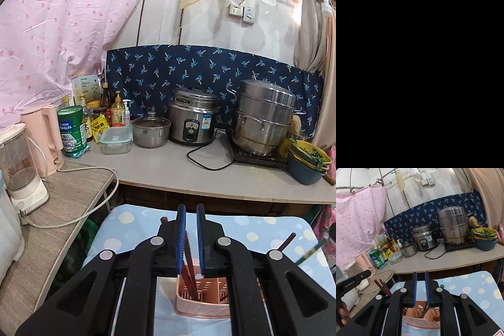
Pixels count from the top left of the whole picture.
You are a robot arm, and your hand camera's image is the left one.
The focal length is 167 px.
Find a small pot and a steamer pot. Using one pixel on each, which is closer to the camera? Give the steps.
Small pot: at (151, 130), depth ≈ 70.9 cm
Steamer pot: at (264, 117), depth ≈ 61.4 cm
Compare the depths: 61.4 < 70.9
Closer: steamer pot
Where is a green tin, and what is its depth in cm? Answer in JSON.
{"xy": [70, 128], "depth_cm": 53.0}
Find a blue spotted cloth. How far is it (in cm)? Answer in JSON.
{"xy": [137, 228], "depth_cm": 42.0}
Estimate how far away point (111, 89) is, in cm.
93.6
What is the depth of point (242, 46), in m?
0.85
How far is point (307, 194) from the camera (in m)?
0.58
